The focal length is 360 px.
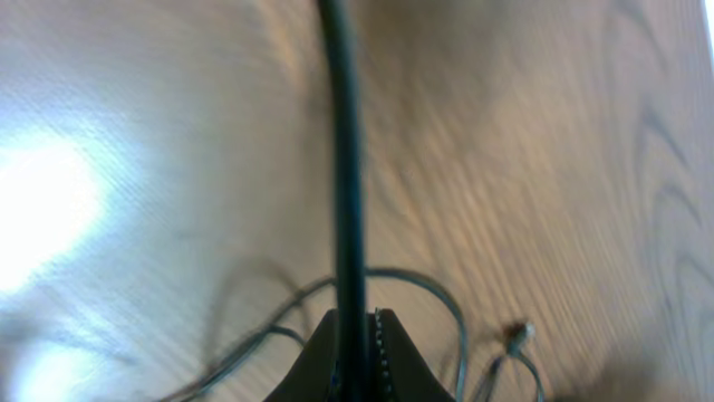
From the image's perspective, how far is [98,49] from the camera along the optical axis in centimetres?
17.5

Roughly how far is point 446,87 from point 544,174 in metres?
0.125

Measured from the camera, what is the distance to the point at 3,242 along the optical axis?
0.182m

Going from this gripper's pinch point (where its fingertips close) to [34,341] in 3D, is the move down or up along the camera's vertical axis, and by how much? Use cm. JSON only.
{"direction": "down", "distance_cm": 4.3}

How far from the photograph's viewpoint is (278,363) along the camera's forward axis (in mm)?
258

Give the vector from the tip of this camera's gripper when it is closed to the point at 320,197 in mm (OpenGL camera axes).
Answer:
(-25, 37, -142)

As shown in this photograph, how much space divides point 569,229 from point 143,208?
1.129 ft

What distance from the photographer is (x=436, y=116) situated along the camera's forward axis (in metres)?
0.254

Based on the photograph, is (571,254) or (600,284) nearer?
(571,254)

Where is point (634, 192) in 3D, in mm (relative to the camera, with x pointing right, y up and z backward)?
(273, 9, -357)

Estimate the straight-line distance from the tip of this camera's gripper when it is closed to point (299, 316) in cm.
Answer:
17.1

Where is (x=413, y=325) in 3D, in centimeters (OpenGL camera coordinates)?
(4.3, -10.1, -29.5)

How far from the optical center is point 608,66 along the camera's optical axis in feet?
0.988

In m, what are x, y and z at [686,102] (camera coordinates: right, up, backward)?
(0.319, 0.097, -0.351)

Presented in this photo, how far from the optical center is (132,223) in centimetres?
20.1

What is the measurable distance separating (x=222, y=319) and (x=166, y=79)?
14.8 centimetres

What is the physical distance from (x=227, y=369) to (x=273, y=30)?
0.715ft

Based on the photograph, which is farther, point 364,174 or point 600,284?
point 600,284

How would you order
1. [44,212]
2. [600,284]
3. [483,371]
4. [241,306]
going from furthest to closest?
[600,284]
[483,371]
[241,306]
[44,212]

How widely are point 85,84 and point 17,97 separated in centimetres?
2.8

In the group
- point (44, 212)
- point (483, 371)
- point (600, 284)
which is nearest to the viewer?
point (44, 212)

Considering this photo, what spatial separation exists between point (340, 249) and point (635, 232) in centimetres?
32.5

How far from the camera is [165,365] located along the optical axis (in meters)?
0.229

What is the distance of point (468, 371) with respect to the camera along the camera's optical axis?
1.095 feet

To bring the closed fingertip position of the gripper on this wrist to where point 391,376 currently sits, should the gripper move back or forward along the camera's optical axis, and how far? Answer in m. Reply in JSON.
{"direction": "back", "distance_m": 0.033}

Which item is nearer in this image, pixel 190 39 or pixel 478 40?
pixel 190 39

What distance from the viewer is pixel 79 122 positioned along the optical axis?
7.09 inches
